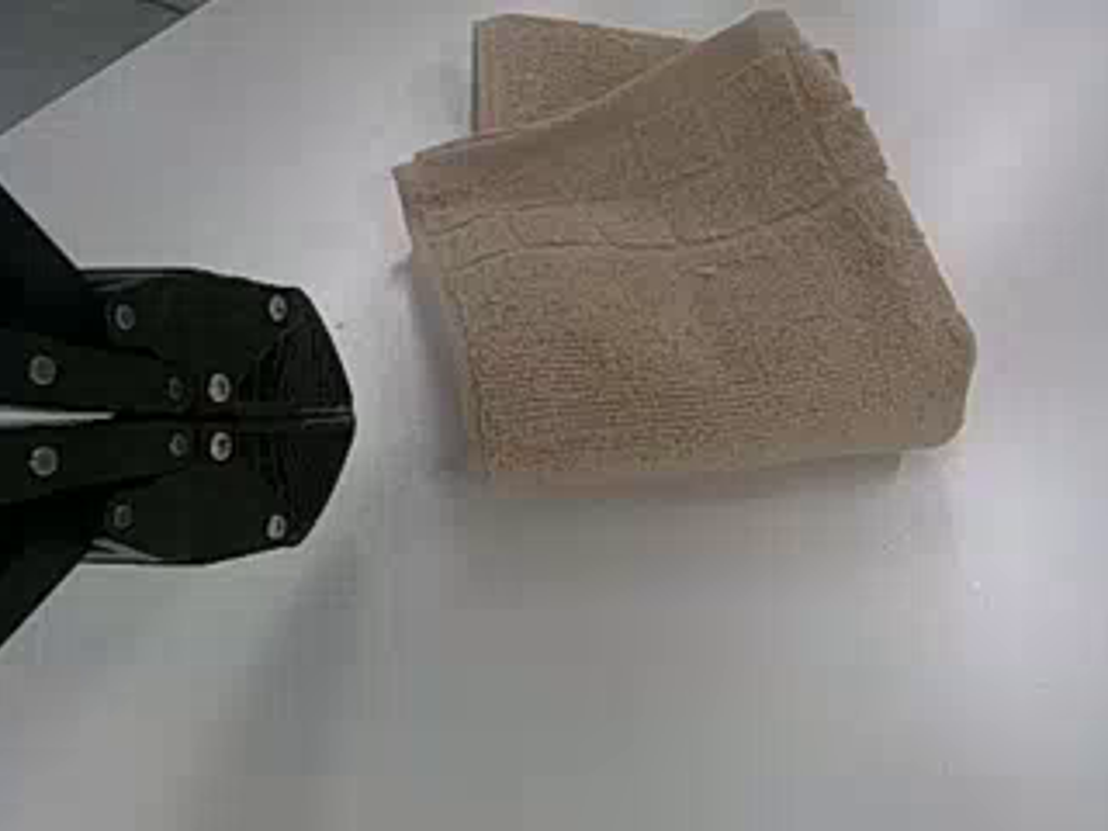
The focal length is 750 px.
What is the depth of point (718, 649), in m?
0.225
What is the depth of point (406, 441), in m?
0.240
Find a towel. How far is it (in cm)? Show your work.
Position in the image: (690, 275)
Edge pixels: (414, 263), (911, 214)
Size in the image = √((911 - 414)² + (263 - 214)²) = 499 px
Physical size ≈ 20.6 cm
Distance from the camera = focal length × physical size / size in the image = 750 × 20.6 / 499 = 31.0 cm
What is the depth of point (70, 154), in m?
0.274
